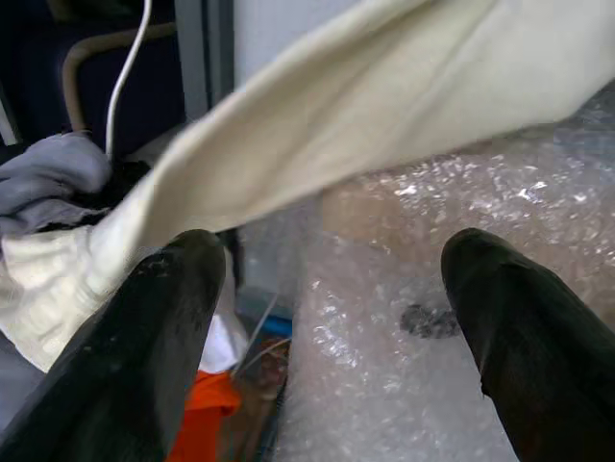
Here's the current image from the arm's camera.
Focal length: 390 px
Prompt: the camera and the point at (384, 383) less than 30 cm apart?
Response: yes

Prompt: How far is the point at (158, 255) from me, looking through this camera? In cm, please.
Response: ~8.1 cm

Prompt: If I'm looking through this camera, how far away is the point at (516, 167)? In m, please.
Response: ~0.150 m

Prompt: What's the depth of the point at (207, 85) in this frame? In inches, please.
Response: ~28.5 in

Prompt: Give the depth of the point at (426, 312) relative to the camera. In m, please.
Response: ~0.175 m

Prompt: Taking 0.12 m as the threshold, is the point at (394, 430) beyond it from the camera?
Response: yes

